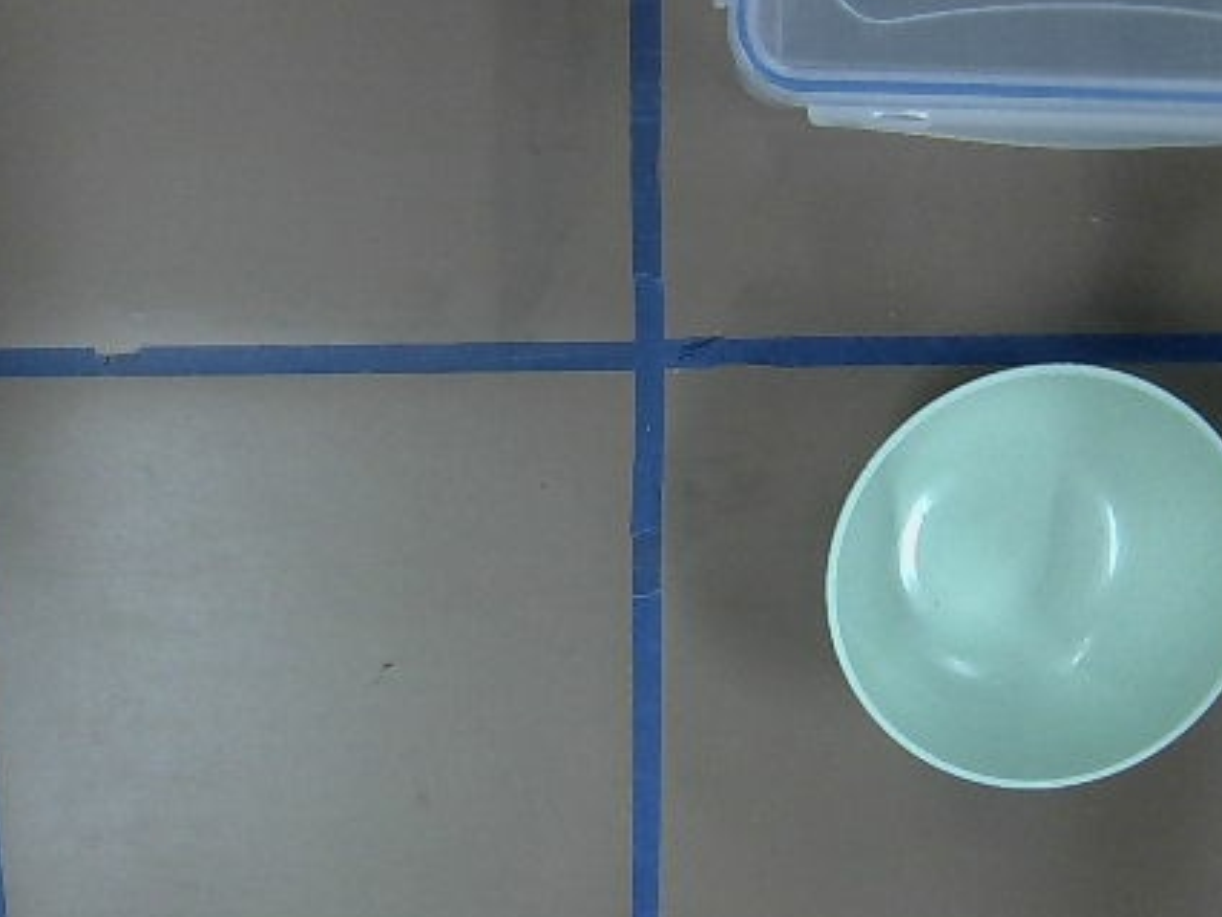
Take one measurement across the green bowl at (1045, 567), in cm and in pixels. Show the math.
Actual size ≈ 13.4 cm
Edges: (1045, 366), (1045, 786)
Size in the image = 786 - 366 = 420 px
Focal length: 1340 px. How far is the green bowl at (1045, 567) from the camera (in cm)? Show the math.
Distance = focal length * actual size / size in the image = 1340 * 13.4 / 420 = 42.8 cm
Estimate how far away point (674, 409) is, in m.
0.46
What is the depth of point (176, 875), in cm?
49.5
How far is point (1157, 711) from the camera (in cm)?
43.0
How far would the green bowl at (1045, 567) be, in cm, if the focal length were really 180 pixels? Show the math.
Distance = focal length * actual size / size in the image = 180 * 13.4 / 420 = 5.7 cm
